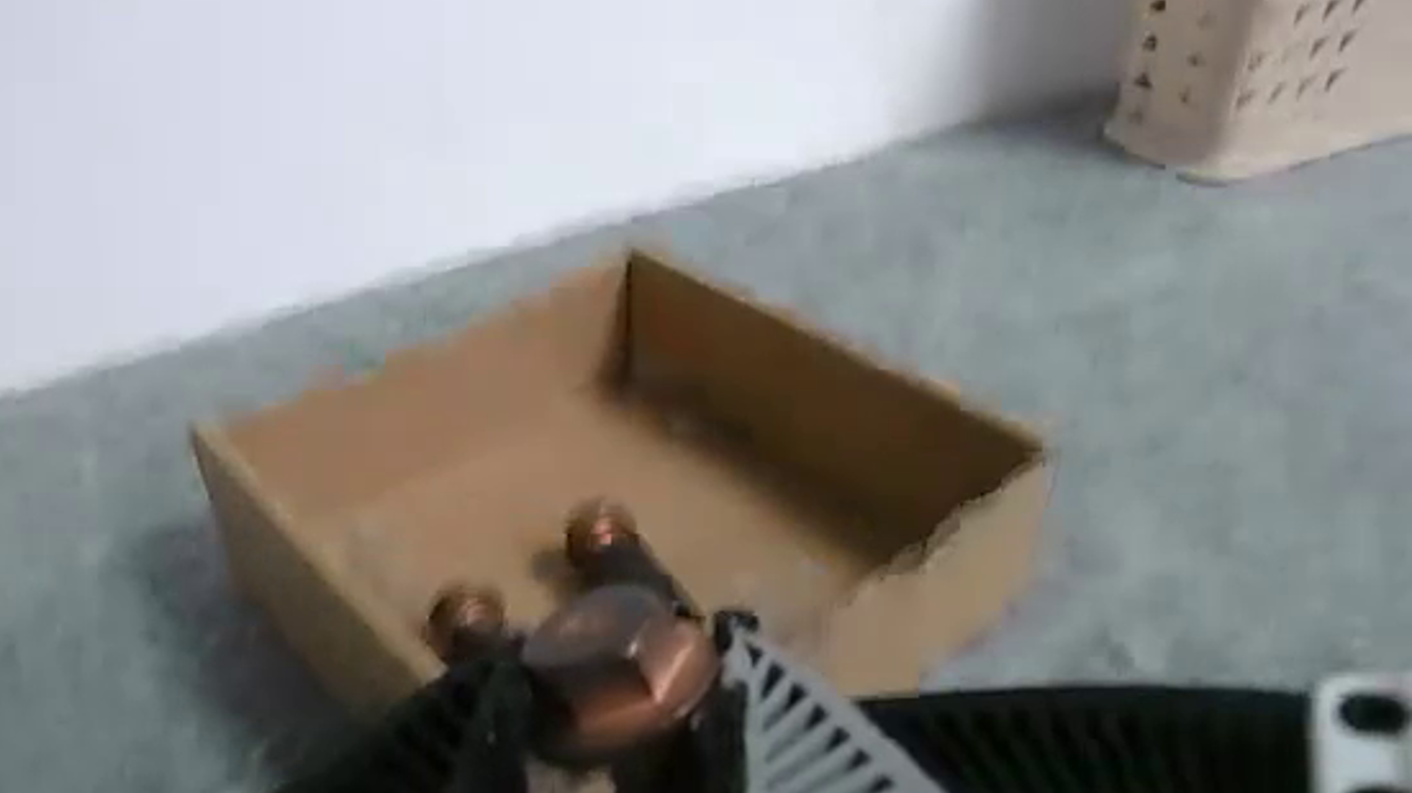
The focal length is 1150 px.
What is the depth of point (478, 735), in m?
0.11
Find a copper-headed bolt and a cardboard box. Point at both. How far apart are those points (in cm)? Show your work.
Copper-headed bolt: pixel (609, 655), depth ≈ 11.2 cm
Cardboard box: pixel (322, 496), depth ≈ 33.8 cm
Offset in the image plane ≈ 8.1 cm
Depth offset = 33.8 - 11.2 = 22.6 cm
Total distance = sqrt(offset in the image plane^2 + depth offset^2) = sqrt(8.1^2 + 22.6^2) = 24.0 cm
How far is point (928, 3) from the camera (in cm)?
55.1
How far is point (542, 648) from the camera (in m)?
0.12
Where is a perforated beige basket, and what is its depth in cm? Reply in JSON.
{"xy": [1284, 8], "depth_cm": 49.0}
